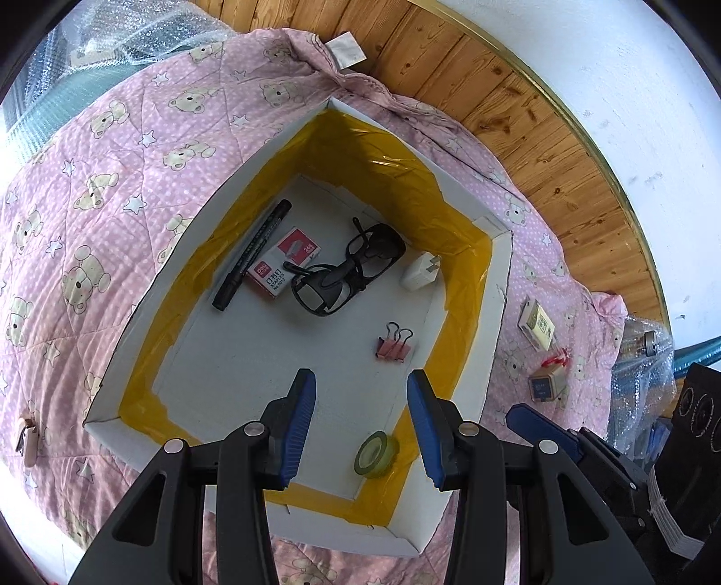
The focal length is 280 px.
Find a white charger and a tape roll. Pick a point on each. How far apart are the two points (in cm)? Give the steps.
White charger: pixel (421, 273), depth ≈ 28.7 cm
Tape roll: pixel (376, 453), depth ≈ 23.1 cm
Offset in the image plane ≈ 17.9 cm
Depth offset = 28.7 - 23.1 = 5.6 cm
Total distance = √(offset in the image plane² + depth offset²) = √(17.9² + 5.6²) = 18.8 cm
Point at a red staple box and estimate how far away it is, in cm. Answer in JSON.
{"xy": [283, 256], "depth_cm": 25.6}
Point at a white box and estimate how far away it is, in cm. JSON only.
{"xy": [496, 288], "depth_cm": 22.7}
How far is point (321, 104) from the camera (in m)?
0.194
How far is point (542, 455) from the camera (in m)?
0.061
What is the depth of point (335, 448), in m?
0.245
